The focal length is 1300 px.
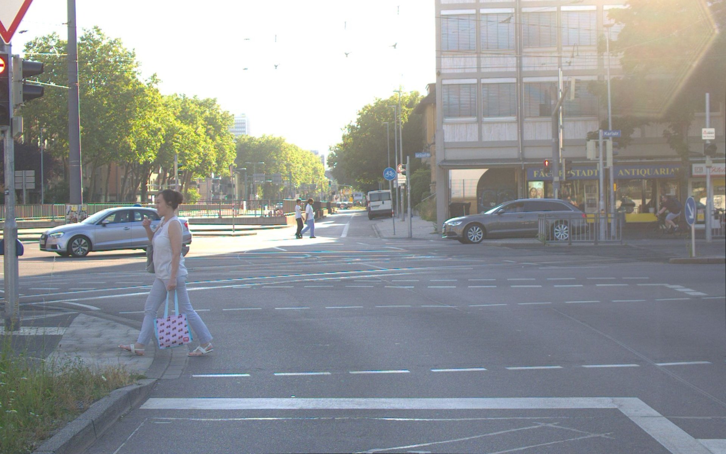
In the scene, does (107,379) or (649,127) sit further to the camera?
(649,127)

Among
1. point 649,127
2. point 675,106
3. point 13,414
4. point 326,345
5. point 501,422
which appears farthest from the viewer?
point 649,127

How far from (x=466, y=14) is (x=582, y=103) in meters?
6.51

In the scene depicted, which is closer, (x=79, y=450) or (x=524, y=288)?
(x=79, y=450)

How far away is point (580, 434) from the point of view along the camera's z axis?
840 centimetres

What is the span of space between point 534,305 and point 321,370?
7.45 m

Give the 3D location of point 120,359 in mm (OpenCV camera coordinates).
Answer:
(-2245, 1275, 12095)

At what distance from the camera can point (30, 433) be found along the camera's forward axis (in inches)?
307

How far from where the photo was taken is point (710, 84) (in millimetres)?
52978

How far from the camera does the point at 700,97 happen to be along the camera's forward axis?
52.6 m

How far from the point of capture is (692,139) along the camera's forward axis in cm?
5330

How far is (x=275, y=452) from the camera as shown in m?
7.74

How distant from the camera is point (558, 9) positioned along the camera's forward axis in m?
57.5

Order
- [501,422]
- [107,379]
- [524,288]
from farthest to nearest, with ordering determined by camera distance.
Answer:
[524,288]
[107,379]
[501,422]

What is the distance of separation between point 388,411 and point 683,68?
46.2 m

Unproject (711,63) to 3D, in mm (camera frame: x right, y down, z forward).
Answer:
(14340, -6453, 52959)

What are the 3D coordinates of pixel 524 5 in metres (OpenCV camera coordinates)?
(7.32, -9.60, 57.79)

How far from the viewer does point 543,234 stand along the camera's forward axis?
42.7m

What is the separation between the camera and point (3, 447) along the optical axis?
22.5ft

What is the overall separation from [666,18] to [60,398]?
47.6m

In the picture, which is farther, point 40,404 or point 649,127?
point 649,127

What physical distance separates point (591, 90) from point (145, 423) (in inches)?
1997

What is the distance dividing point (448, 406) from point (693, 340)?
5.18 metres
